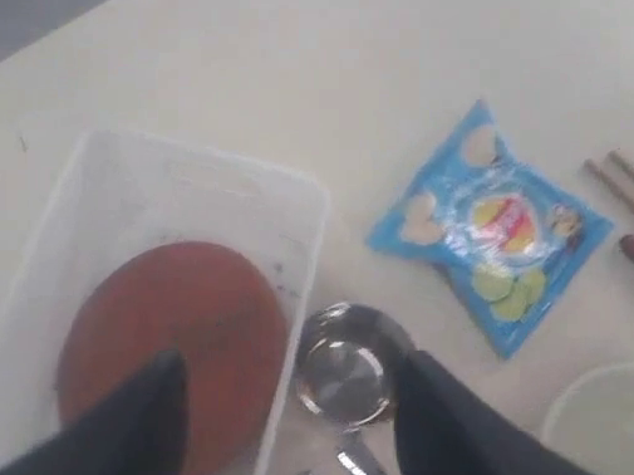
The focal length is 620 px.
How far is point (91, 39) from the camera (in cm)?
49.7
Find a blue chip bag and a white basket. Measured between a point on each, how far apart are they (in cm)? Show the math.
Blue chip bag: pixel (509, 238), depth ≈ 39.6 cm
White basket: pixel (132, 194), depth ≈ 41.2 cm
Difference across the image ≈ 24.7 cm
Depth difference = 41.2 − 39.6 = 1.6 cm
Straight-line distance = √(difference across the image² + depth difference²) = √(24.7² + 1.6²) = 24.8 cm
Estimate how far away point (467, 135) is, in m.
0.420
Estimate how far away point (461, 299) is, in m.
0.412
